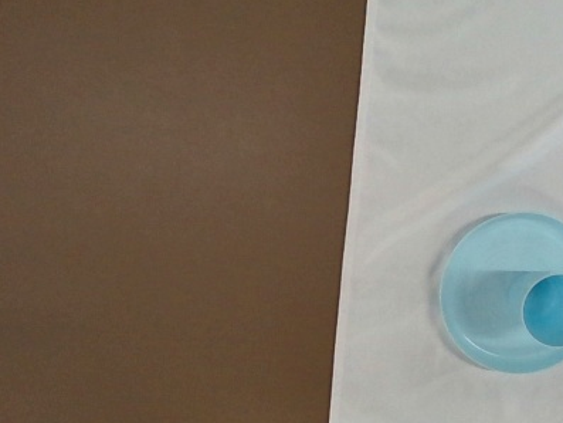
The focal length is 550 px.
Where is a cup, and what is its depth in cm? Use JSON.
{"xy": [560, 311], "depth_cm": 58.4}
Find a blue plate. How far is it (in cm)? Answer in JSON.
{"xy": [482, 295], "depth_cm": 63.4}
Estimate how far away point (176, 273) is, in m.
0.64
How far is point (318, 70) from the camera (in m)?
0.61
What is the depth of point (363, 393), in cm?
65.5
